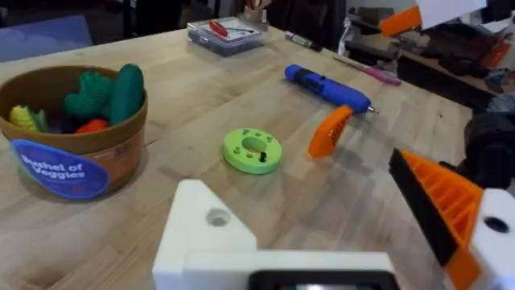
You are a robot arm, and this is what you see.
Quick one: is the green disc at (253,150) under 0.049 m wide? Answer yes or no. no
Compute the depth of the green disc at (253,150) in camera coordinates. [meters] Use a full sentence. The green disc at (253,150) sits 0.455 m from the camera.
